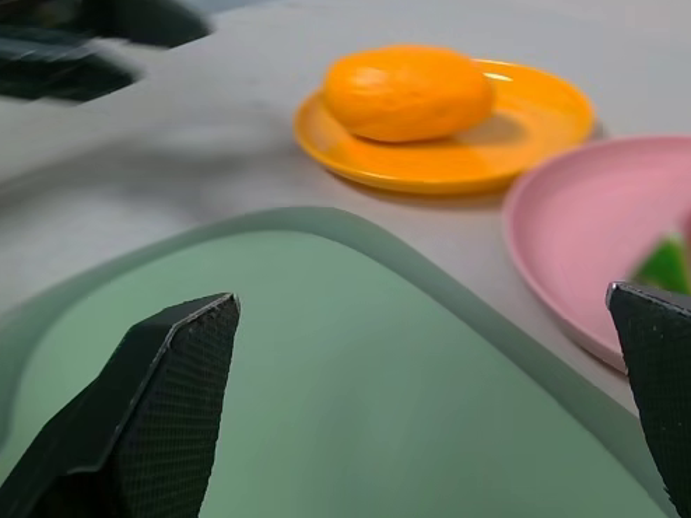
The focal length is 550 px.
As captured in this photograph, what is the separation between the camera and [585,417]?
0.618 feet

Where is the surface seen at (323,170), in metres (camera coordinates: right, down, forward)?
(-0.013, -0.056, 0.349)

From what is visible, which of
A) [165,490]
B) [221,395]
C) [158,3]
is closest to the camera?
[165,490]

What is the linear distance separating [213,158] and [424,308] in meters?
0.208

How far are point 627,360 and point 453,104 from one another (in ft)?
0.871

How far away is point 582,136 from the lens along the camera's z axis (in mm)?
325

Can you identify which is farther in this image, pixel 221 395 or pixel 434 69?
pixel 434 69

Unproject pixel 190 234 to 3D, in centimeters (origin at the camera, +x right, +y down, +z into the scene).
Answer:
(-8.4, -1.3, 30.7)

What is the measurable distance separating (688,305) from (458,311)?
159 millimetres

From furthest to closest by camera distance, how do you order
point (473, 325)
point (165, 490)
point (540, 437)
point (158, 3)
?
point (158, 3)
point (473, 325)
point (540, 437)
point (165, 490)

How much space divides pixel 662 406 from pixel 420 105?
277 millimetres

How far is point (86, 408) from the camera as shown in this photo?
64 mm

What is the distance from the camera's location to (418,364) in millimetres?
215

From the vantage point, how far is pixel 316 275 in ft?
0.869

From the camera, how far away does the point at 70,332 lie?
251 mm

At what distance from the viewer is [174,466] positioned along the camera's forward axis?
7.1 cm

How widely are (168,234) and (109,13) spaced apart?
0.382 ft

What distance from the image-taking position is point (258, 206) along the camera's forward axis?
323 millimetres

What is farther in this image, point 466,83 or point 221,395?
point 466,83

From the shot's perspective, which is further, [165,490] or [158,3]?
[158,3]

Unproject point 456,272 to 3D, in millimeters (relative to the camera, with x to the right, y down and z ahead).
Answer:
(53, 6, 259)

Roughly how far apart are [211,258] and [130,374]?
221 mm

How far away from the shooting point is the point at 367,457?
18.6cm
